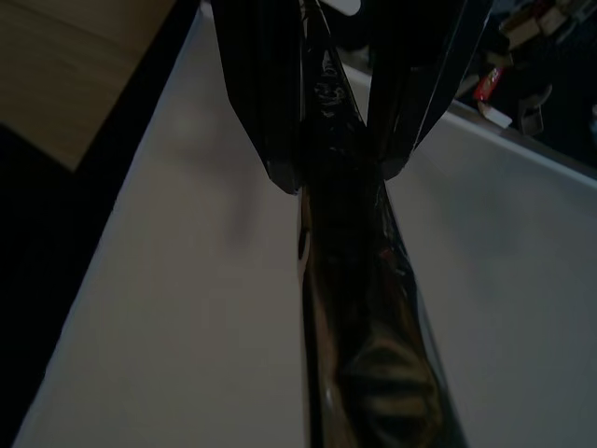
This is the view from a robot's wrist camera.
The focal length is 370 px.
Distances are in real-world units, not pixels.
**Question:** Checking: how far is pixel (342, 206) from pixel (403, 131)?
**Answer:** Approx. 2.4 centimetres

**Question:** which one is more distant pixel (330, 217) or pixel (494, 74)
**Answer:** Pixel (494, 74)

**Question:** Let me know the depth of pixel (200, 222).
**Answer:** Approx. 31.1 centimetres

**Question:** Between pixel (233, 186) and pixel (342, 206), which is nearer the lens?
**Answer:** Pixel (342, 206)

**Question:** What's the distance from my viewpoint to pixel (403, 131)?
**Answer:** Approx. 8.1 centimetres

**Question:** Say the depth of pixel (387, 149).
**Answer:** Approx. 8.5 centimetres

